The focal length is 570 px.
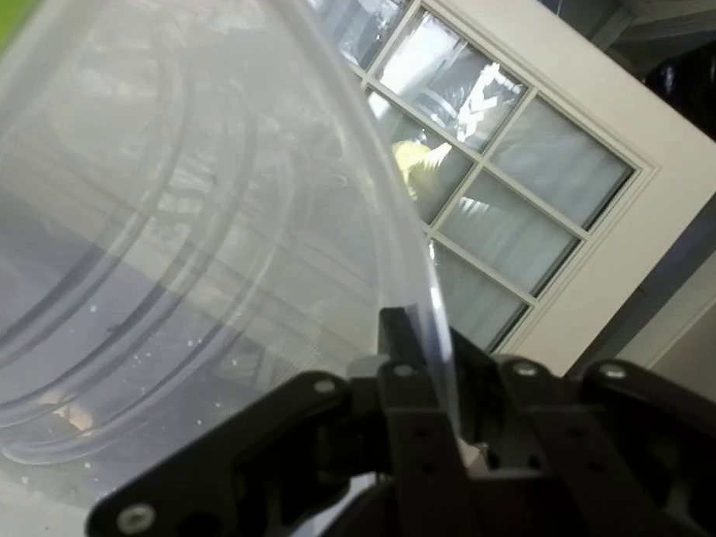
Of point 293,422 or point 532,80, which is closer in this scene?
point 293,422

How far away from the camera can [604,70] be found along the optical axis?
1.237 meters

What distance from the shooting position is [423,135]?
1.244 metres

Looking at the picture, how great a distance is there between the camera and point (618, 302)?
1.358 metres

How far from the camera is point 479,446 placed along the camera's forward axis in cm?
12.9

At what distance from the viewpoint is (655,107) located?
1270 millimetres

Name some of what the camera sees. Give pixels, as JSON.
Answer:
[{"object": "dust pan", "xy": [148, 247]}]

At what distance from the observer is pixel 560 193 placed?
1311mm

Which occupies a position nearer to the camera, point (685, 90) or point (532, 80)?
point (532, 80)

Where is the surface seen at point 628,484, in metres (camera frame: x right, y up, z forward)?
(0.038, -0.031, 0.084)

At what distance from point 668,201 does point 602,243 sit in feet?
0.546

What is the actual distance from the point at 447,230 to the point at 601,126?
15.28 inches

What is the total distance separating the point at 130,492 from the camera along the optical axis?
0.086 meters

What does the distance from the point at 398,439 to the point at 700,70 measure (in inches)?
84.30

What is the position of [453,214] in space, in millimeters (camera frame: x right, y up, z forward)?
(212, 121, 1298)

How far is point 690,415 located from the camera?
0.364 ft

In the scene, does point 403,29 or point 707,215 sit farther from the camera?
point 707,215
